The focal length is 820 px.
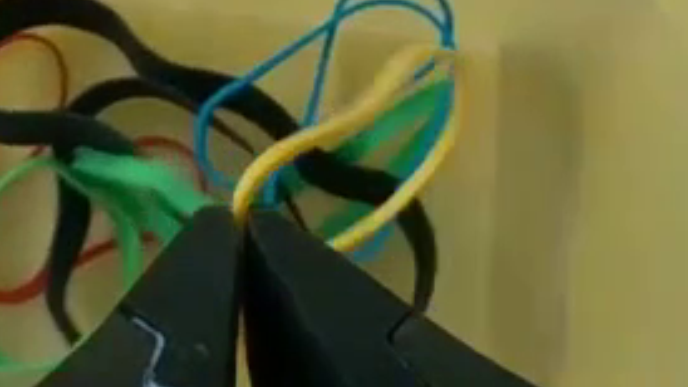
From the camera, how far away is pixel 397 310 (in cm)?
7.9

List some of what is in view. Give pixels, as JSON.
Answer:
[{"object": "yellow band", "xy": [360, 141]}, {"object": "green band", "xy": [28, 260]}, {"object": "blue band", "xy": [345, 46]}, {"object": "red band", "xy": [18, 79]}]

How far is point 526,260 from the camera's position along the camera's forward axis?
0.226 metres

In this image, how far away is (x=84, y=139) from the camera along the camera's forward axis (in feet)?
0.684

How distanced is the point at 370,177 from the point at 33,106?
0.101 meters

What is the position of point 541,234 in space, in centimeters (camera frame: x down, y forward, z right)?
(1.0, 22.7, 5.0)

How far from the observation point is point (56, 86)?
230mm

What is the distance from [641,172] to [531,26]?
1.88 inches

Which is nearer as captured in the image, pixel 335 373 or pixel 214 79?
pixel 335 373

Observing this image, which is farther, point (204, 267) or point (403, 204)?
point (403, 204)

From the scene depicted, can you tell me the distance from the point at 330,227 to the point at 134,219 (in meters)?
0.053

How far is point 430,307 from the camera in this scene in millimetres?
223

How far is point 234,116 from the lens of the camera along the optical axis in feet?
0.734

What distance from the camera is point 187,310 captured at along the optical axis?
0.244 ft

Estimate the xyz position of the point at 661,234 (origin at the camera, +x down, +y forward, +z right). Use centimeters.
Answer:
(1.0, 22.9, 7.9)

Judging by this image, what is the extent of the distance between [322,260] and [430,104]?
0.464 feet

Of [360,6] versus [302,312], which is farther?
[360,6]

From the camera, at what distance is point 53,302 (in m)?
0.212
